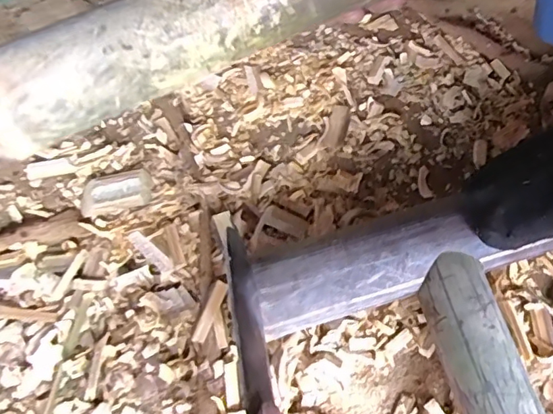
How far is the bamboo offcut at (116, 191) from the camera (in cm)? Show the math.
Edge pixels: (80, 201), (153, 185)
Actual size: about 7.5 cm
Size in the image = sqrt((153 - 80)^2 + (201 - 185)^2) = 75 px
Focal length: about 510 px
Depth = focal length * actual size / size in the image = 510 * 7.5 / 75 = 51.0 cm
